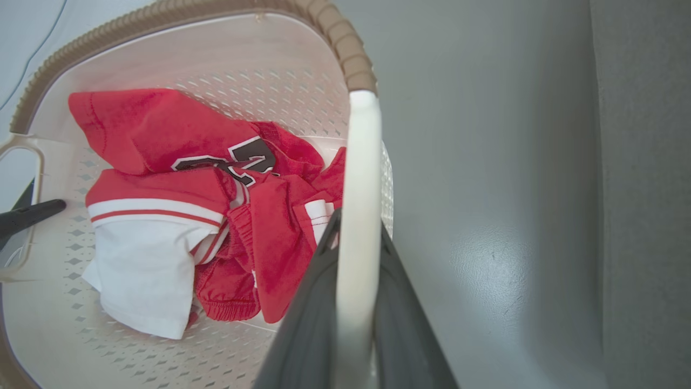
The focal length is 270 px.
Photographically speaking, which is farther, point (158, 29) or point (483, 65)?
point (483, 65)

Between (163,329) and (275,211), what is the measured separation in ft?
0.464

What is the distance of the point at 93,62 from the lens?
0.171 meters

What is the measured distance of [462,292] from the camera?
0.789 ft

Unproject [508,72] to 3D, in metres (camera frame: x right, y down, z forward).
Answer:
(0.150, -0.112, 0.241)

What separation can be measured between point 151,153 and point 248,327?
176 millimetres

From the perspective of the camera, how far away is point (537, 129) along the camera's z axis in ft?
0.760

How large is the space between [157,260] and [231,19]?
18.8cm

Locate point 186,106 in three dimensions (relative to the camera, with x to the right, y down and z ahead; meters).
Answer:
(-0.123, -0.067, 0.201)

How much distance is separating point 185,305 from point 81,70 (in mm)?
197

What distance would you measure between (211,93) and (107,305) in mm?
198

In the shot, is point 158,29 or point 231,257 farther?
point 231,257

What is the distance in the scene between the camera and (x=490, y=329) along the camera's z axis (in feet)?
0.765

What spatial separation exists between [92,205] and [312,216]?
0.179 meters

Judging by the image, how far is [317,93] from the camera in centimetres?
18.0

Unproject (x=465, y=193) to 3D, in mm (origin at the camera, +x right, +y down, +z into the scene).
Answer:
(112, 0, 247)

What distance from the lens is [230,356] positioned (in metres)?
0.209

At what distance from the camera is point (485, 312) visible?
0.235 metres

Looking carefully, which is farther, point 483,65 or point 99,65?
point 483,65

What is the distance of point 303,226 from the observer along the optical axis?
0.706 feet

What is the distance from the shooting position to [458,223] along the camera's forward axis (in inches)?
9.72
